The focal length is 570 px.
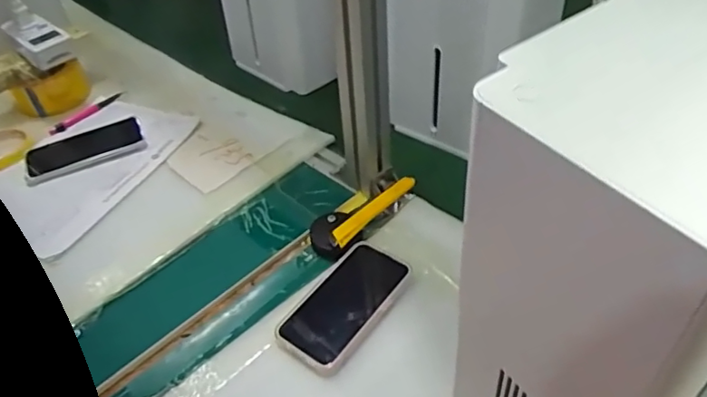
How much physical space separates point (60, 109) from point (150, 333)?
51.0cm

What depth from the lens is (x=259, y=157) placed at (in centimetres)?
78.2

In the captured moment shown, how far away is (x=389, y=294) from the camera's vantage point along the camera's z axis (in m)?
0.592

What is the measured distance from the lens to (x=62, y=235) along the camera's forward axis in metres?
0.699

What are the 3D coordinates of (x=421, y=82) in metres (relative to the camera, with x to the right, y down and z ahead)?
(0.089, -0.152, 0.755)

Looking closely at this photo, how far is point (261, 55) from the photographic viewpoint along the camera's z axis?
95.4cm

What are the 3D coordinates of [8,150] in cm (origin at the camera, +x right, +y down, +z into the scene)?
(-50.2, -6.9, 83.5)

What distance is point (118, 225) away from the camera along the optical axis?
707 mm

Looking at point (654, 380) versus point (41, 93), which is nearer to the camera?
point (654, 380)

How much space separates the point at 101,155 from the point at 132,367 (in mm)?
350

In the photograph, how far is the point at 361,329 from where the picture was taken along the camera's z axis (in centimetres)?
56.5

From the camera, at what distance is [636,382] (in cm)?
24.6

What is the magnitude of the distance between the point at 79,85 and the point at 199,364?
0.563m

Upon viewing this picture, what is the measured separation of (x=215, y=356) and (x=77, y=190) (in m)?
0.344

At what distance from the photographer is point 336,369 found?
0.543m

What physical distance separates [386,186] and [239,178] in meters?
0.199

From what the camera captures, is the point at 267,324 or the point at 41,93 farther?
the point at 41,93

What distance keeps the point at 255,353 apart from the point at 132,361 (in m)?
0.125

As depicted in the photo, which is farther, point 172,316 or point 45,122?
point 45,122

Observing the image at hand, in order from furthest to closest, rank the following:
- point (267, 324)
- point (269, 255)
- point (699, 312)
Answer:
point (269, 255)
point (267, 324)
point (699, 312)

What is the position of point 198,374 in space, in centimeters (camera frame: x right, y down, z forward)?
(-15.1, 17.1, 55.6)

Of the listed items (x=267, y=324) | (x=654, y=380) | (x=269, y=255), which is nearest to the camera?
(x=654, y=380)

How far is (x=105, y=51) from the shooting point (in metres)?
1.080
